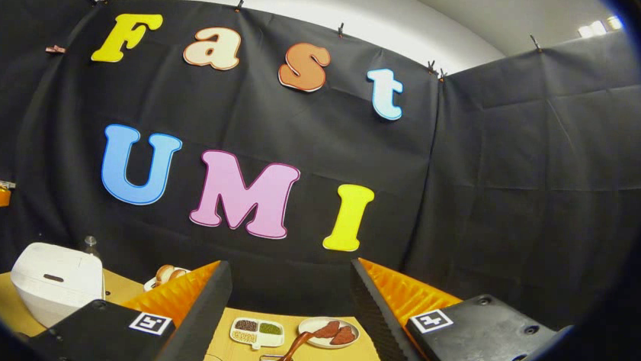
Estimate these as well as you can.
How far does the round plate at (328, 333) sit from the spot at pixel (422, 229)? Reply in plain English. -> Straight-line distance, the spot at pixel (422, 229) to the round plate at (328, 333): 63.1 centimetres.
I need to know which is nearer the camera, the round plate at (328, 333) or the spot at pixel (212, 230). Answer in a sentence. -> Between the spot at pixel (212, 230) and the round plate at (328, 333), the nearer to the camera turns out to be the round plate at (328, 333).
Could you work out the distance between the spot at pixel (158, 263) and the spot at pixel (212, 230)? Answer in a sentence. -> A string stretched from the spot at pixel (158, 263) to the spot at pixel (212, 230) would measure 28.2 centimetres.
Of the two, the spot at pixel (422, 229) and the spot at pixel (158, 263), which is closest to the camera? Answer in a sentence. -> In the comparison between the spot at pixel (422, 229) and the spot at pixel (158, 263), the closer to the camera is the spot at pixel (158, 263).
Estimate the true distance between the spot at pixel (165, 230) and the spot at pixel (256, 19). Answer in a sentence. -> Measured point to point, the spot at pixel (165, 230) and the spot at pixel (256, 19) are 112.6 centimetres apart.
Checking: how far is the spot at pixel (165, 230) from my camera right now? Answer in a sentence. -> In camera coordinates, the spot at pixel (165, 230) has a depth of 76.1 centimetres.
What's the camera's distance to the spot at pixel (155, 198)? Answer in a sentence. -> The distance from the camera to the spot at pixel (155, 198) comes out to 75.0 centimetres.
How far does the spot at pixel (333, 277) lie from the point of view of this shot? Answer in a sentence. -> In camera coordinates, the spot at pixel (333, 277) has a depth of 94.6 centimetres.
